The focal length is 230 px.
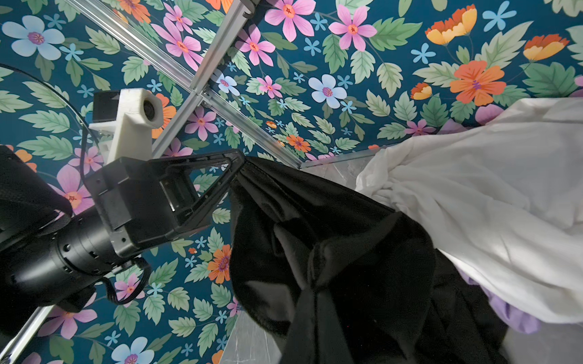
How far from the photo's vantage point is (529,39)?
25.0 cm

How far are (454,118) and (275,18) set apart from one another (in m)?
0.367

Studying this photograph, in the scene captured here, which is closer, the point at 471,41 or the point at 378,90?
the point at 471,41

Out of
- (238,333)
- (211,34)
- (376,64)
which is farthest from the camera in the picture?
(238,333)

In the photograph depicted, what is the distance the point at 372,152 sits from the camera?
1.868 ft

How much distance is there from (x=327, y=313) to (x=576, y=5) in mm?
392

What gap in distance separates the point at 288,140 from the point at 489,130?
559mm

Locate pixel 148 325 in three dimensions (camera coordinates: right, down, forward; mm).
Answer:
(-352, 332, 621)

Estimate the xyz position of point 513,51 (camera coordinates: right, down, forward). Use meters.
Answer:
(0.297, -0.164, 0.268)

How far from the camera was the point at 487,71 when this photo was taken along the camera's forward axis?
11.90 inches

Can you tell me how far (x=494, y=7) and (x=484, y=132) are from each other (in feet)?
0.467

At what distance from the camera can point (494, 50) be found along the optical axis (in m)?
0.277

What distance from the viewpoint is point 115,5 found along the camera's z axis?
54.1 cm

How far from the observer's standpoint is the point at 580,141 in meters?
0.178

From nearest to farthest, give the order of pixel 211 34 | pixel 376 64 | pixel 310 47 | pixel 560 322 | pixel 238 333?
pixel 560 322 → pixel 376 64 → pixel 310 47 → pixel 211 34 → pixel 238 333

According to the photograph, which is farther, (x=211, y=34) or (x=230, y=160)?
(x=211, y=34)

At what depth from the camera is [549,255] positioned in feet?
0.604

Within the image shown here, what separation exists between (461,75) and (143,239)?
450 millimetres

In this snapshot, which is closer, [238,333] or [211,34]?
[211,34]

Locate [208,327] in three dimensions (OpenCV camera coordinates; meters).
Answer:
(-0.231, 0.386, 0.695)

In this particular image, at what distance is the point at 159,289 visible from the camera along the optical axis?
63.5 centimetres

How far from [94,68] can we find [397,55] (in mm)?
686

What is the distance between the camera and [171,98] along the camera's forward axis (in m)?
0.666
